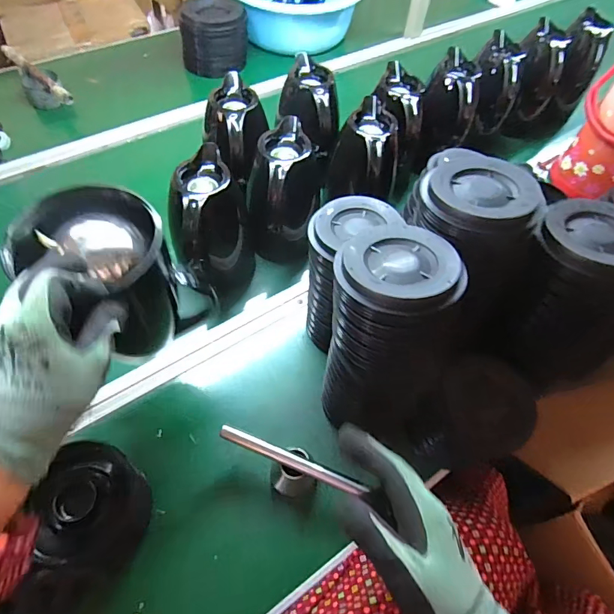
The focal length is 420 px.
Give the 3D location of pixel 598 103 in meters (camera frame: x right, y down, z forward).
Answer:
(0.559, -0.389, 0.802)

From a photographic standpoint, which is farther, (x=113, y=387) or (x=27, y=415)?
(x=113, y=387)

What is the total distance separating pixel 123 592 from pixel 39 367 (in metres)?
0.350

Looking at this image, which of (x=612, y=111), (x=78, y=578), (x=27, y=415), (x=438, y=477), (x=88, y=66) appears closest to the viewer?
(x=27, y=415)

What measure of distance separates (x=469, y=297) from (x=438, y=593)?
33.6 centimetres

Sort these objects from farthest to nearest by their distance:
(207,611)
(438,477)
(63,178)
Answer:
(63,178)
(438,477)
(207,611)

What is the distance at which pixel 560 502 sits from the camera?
0.608m

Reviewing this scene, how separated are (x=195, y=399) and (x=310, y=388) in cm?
17.4

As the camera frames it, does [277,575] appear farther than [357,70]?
No

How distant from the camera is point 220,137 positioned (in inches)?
27.14

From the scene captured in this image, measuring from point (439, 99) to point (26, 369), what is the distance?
32.52 inches

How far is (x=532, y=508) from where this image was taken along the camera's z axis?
639mm

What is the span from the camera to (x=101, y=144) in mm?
898

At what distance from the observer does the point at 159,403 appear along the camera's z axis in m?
0.603

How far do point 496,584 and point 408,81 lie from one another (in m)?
0.775

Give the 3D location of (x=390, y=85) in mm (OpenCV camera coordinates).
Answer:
(149, -392, 747)

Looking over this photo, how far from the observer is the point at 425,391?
580mm

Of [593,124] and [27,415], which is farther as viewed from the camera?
[593,124]

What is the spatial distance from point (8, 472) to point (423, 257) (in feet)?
1.215

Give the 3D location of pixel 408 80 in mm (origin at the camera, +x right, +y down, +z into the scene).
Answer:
(187, -416, 774)

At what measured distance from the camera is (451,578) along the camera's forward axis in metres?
0.282

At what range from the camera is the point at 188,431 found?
0.587 meters

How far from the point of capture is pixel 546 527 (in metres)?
0.615
